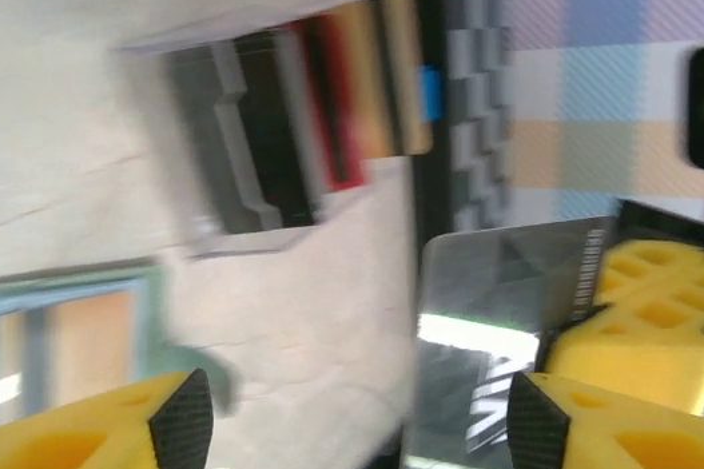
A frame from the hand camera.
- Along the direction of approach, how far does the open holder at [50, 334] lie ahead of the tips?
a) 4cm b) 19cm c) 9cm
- c)
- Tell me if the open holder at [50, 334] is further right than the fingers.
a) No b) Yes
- a)
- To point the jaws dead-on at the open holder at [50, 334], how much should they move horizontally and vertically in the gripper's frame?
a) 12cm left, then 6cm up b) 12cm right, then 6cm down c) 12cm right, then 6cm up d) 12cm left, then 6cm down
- d)
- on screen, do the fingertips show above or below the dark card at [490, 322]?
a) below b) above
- a)
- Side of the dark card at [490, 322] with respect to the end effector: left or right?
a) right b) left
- a)
